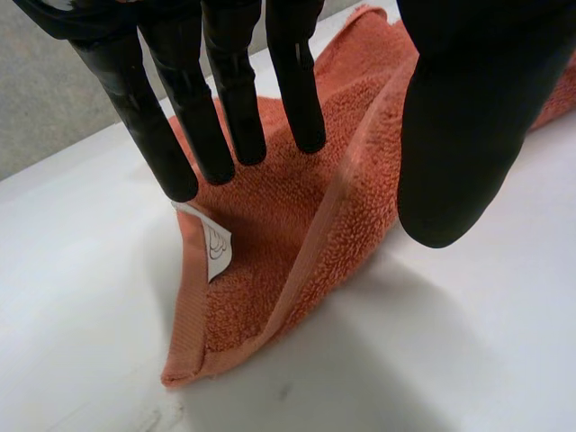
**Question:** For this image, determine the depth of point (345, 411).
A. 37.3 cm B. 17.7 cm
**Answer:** B.

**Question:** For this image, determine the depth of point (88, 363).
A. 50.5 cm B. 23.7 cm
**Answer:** B.

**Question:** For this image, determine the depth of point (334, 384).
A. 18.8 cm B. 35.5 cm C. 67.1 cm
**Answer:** A.

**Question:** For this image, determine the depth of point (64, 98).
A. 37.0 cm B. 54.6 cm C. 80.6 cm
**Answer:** B.

